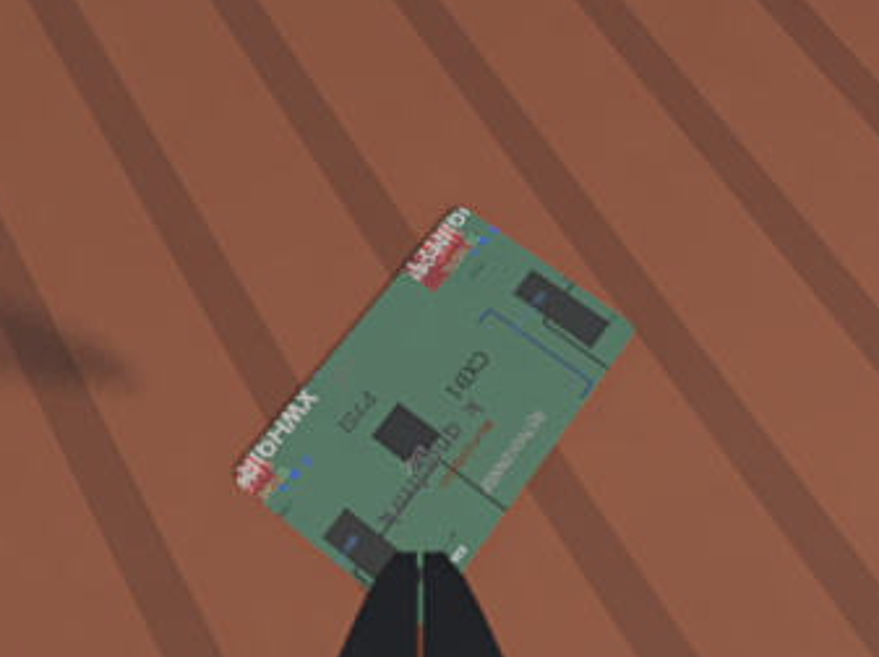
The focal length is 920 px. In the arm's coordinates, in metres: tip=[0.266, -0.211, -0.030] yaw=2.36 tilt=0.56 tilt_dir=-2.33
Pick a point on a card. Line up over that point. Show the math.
Card: at (436, 405)
Where the gripper would land: (422, 574)
Error right in the picture: about 0.004 m
Error up in the picture: about 0.037 m
Picture right, in the arm's axes = (cos(yaw), sin(yaw)) = (cos(2.36), sin(2.36)) = (-0.710, 0.704)
Picture up, in the arm's axes = (-sin(yaw), cos(yaw)) = (-0.704, -0.710)
Move = error right * picture right + error up * picture up = 0.004 * (-0.710, 0.704) + 0.037 * (-0.704, -0.710) = (-0.029, -0.023) m
Target = tip + move = (0.266, -0.211) + (-0.029, -0.023) = (0.237, -0.234) m
Distance to move = sqrt((-0.029)^2 + (-0.023)^2) = 0.037 m
Lined up already (within 0.02 m)? 0.037 >= 0.02, so no
